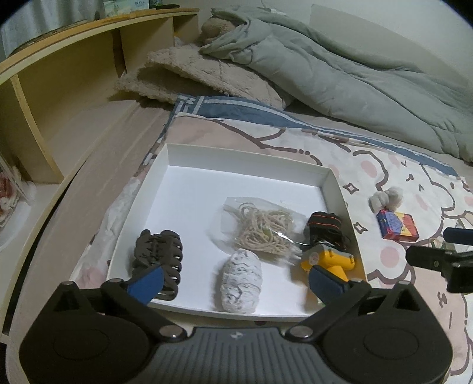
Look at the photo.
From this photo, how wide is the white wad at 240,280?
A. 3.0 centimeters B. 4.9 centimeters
B

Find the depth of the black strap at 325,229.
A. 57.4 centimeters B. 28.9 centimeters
B

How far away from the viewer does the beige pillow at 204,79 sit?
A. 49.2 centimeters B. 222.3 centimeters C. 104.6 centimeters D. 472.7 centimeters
A

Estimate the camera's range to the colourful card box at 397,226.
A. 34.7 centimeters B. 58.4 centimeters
A

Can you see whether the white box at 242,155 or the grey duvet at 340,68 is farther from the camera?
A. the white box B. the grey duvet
B

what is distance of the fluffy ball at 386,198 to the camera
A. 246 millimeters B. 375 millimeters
B

